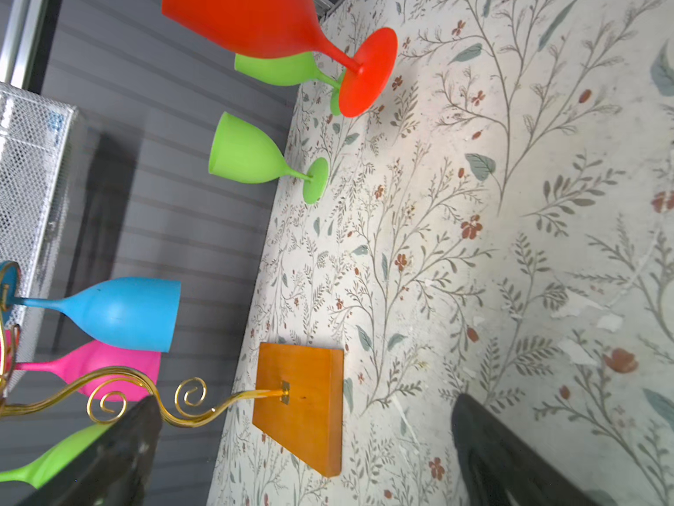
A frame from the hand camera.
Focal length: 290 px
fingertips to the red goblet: 21.6 cm
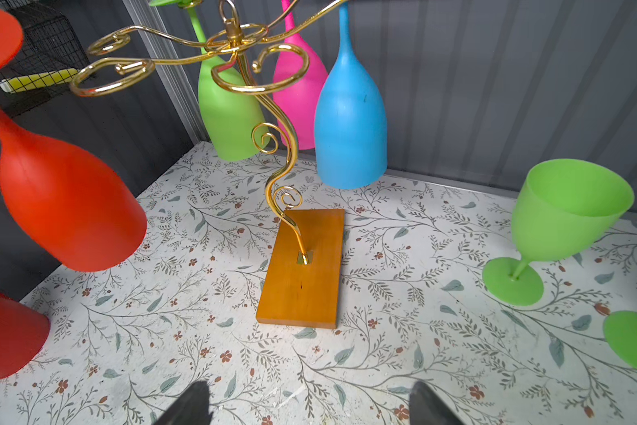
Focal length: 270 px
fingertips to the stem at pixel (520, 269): 40.1 cm
